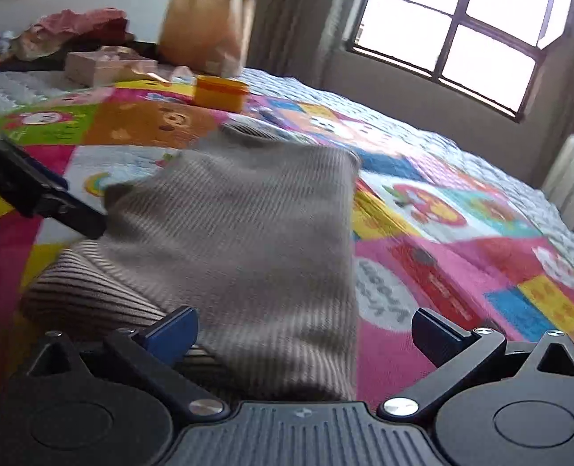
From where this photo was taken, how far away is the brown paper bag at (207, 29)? 1000 mm.
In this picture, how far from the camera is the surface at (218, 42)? 1038 mm.
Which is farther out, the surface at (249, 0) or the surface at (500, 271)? The surface at (249, 0).
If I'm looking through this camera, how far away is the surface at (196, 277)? 183 mm.
